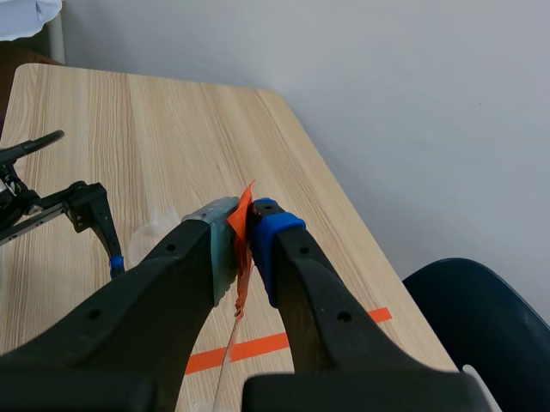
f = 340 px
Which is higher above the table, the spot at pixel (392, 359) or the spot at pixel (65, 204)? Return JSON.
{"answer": "spot at pixel (392, 359)"}
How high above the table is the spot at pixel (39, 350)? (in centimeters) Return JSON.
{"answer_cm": 35.9}
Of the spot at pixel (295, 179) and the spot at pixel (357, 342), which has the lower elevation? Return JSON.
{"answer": "spot at pixel (295, 179)"}
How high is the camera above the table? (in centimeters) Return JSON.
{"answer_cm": 42.4}
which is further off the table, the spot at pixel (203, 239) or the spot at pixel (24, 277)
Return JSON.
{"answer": "spot at pixel (203, 239)"}
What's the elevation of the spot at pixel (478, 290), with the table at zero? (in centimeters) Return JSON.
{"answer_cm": 4.9}
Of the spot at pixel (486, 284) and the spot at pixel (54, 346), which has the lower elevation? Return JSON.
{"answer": "spot at pixel (486, 284)"}
